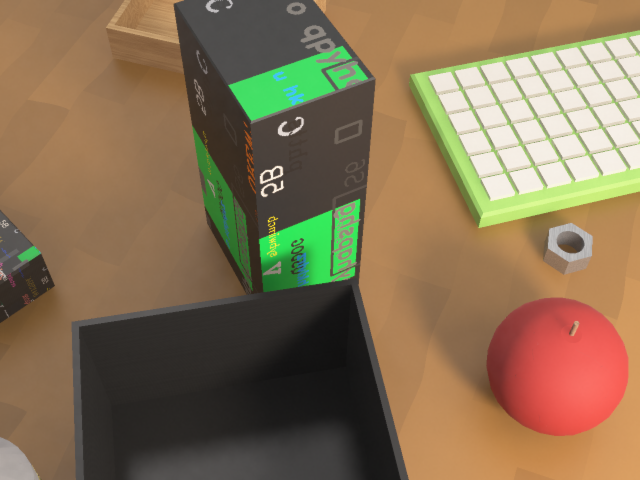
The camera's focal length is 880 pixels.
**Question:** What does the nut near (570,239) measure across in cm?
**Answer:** 2.7 centimetres

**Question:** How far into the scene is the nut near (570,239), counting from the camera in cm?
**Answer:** 53.3 centimetres

